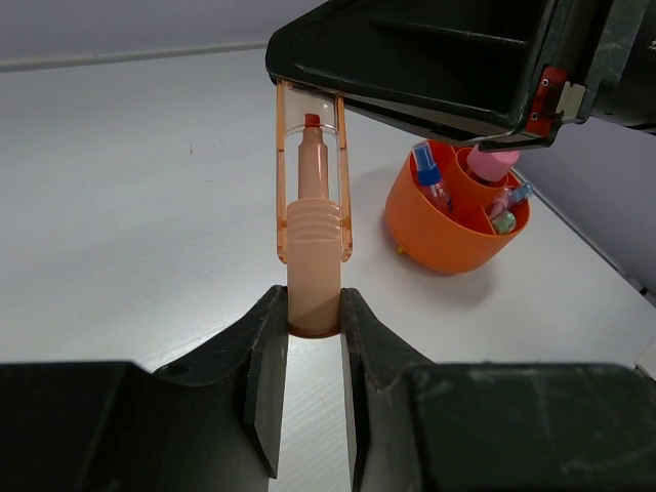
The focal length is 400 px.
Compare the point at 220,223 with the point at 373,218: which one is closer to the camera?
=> The point at 220,223
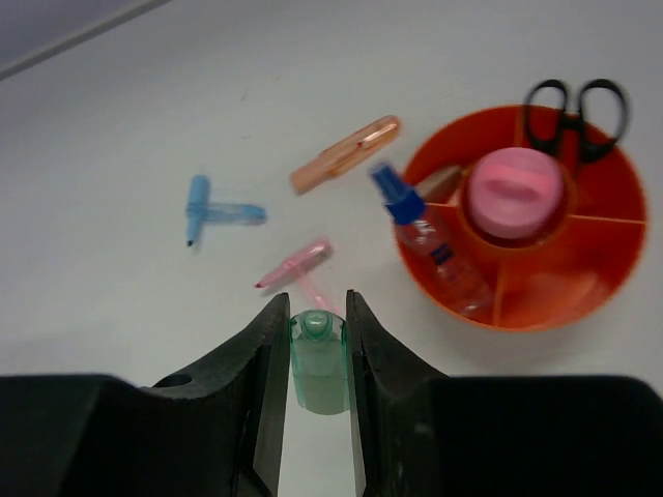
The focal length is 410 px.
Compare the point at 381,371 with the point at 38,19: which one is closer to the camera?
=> The point at 381,371
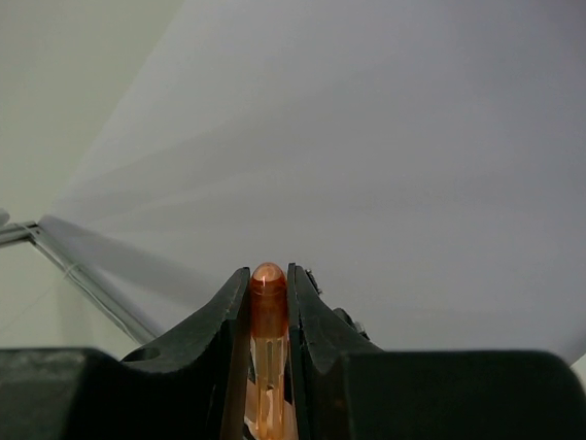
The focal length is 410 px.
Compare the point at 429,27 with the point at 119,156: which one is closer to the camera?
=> The point at 429,27
